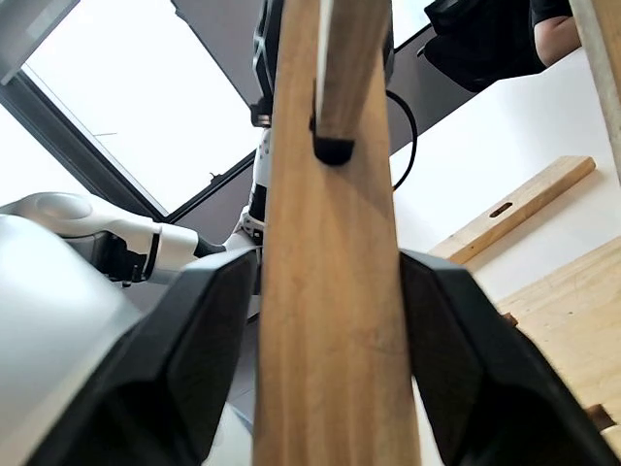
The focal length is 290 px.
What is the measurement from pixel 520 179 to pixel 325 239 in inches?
16.91

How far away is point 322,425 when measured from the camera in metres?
0.07

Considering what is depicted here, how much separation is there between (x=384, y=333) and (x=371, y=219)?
0.03 meters

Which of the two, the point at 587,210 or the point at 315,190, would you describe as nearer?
the point at 315,190

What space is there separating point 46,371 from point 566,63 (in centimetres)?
97.2

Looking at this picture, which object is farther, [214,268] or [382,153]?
[382,153]

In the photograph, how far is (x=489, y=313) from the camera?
6.2 cm

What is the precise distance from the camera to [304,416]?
0.07m

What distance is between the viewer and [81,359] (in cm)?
17.1

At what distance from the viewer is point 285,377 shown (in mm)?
77

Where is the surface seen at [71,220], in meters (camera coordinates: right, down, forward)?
(-0.241, -0.027, 0.292)

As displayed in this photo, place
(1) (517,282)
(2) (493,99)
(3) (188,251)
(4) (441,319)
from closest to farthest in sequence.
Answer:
(4) (441,319)
(1) (517,282)
(3) (188,251)
(2) (493,99)

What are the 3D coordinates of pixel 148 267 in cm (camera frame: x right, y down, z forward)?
(-19.6, 2.3, 34.8)

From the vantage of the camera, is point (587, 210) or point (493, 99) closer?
point (587, 210)

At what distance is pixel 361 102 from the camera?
76mm

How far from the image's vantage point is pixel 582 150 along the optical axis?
0.37 meters

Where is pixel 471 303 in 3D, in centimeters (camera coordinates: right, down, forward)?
(3.4, 1.2, 6.4)

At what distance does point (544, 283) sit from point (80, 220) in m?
0.44

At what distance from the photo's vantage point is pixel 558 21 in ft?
2.26

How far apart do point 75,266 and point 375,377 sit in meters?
0.25

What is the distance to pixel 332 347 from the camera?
78 mm

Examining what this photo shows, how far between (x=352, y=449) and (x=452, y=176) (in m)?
0.55

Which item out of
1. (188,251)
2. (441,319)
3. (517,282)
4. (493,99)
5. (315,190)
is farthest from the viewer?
(493,99)
